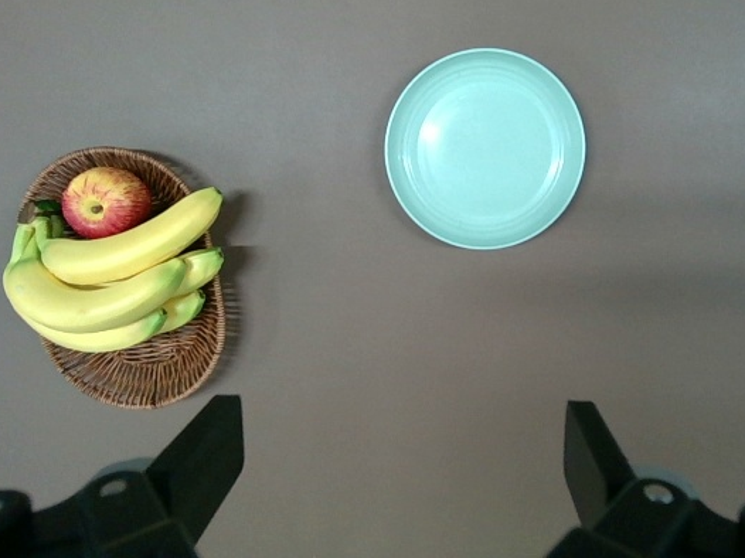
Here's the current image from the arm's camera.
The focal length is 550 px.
distance from the apple at (x=105, y=200) to the mint-green plate at (x=486, y=133) (inches): 14.7
the mint-green plate real width (inches): 7.8
lens-to-apple distance (inches): 20.3
depth at the brown wicker basket (inches): 23.6
